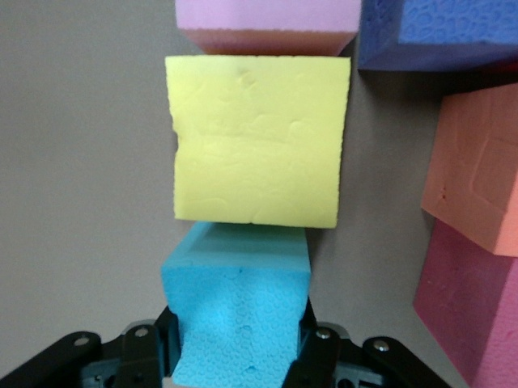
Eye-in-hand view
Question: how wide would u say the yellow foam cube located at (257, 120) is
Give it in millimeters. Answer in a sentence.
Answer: From the image, the width of the yellow foam cube located at (257, 120) is estimated at 57 mm.

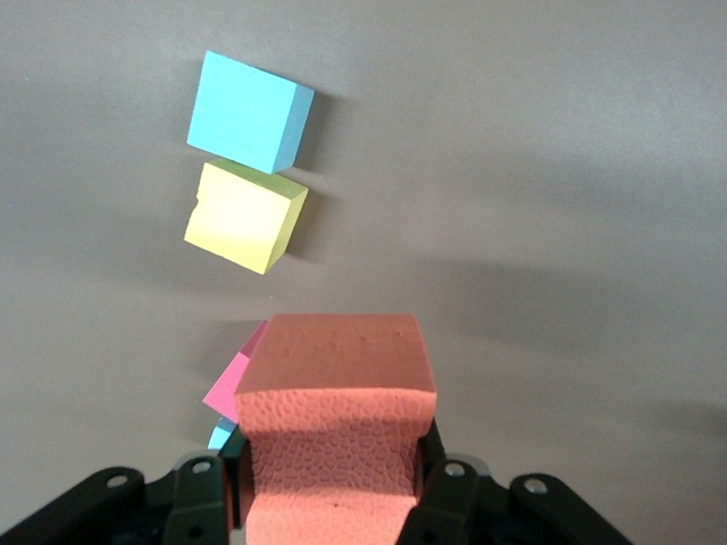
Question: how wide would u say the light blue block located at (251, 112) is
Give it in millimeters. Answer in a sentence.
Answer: From the image, the width of the light blue block located at (251, 112) is estimated at 74 mm.

